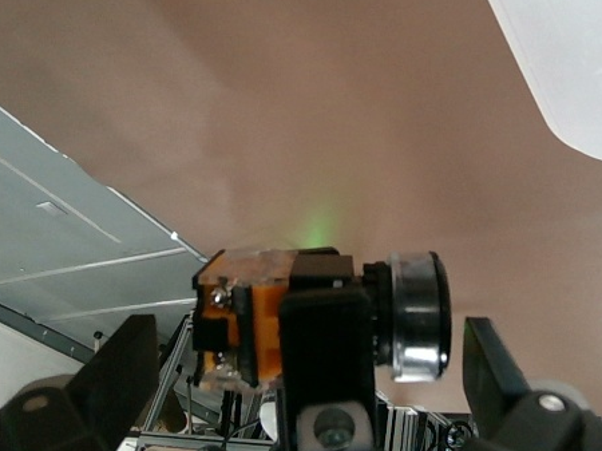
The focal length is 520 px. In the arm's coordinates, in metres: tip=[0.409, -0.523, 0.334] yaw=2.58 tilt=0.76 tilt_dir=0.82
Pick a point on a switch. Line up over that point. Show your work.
Switch: at (252, 317)
Where the gripper would land: (316, 315)
Error right in the picture ≈ -0.024 m
Error up in the picture ≈ -0.013 m
Picture right, in the arm's axes = (cos(yaw), sin(yaw)) = (cos(2.58), sin(2.58)) = (-0.846, 0.533)
Picture up, in the arm's axes = (-sin(yaw), cos(yaw)) = (-0.533, -0.846)
Move = error right × picture right + error up × picture up = -0.024 × (-0.846, 0.533) + (-0.013) × (-0.533, -0.846) = (0.027, -0.002) m
New position = tip + move = (0.409, -0.523) + (0.027, -0.002) = (0.436, -0.525) m
Length of the move = √(0.027² + (-0.002)²) = 0.027 m
Lined up before the move (within 0.02 m)? 0.027 ≥ 0.02, so no
